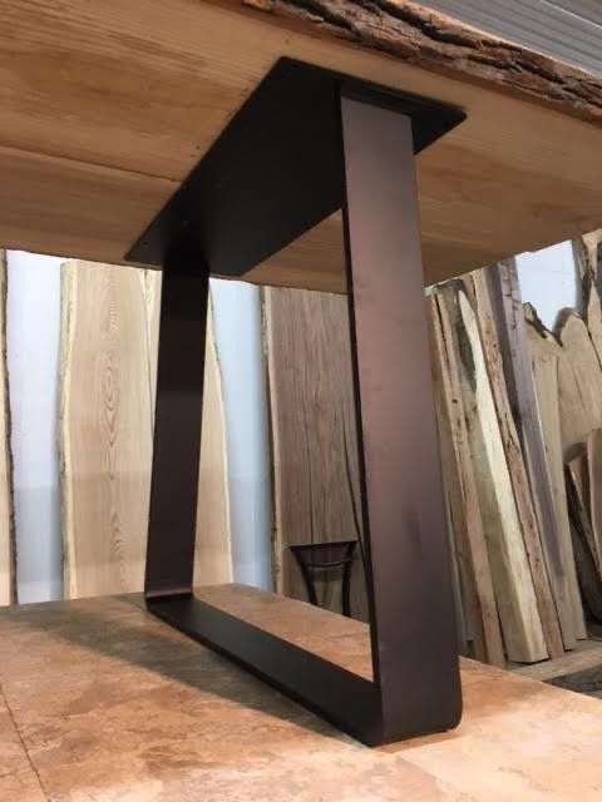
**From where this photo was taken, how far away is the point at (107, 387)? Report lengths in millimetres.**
3614 millimetres

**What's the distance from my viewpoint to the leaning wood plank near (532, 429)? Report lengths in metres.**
4.323 metres

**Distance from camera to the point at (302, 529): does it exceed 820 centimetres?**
no

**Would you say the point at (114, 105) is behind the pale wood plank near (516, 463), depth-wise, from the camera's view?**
no

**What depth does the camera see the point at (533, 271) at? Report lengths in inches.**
207.3 inches

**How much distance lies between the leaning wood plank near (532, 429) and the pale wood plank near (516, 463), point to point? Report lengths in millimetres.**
290 millimetres

